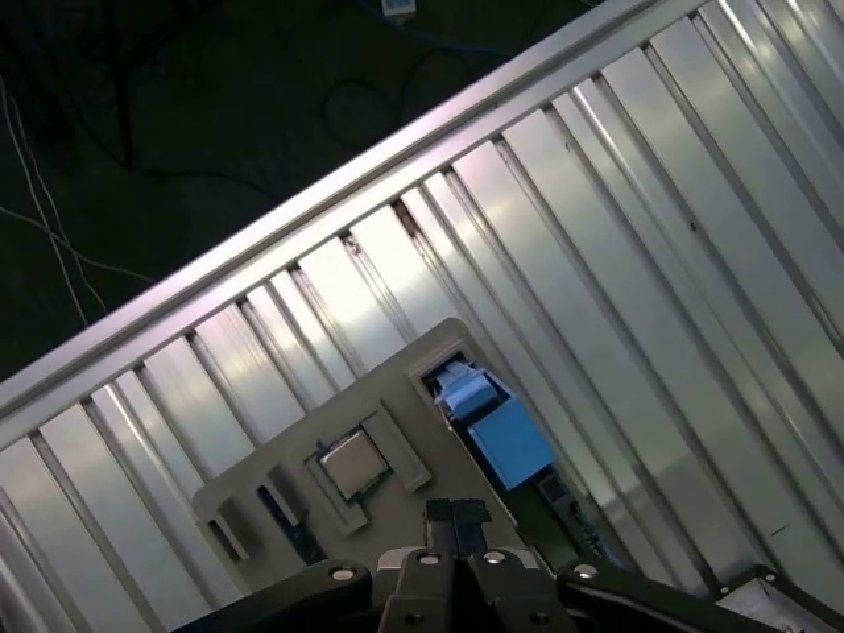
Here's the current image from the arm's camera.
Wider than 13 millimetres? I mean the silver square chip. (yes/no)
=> yes
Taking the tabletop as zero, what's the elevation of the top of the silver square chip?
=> 20 millimetres
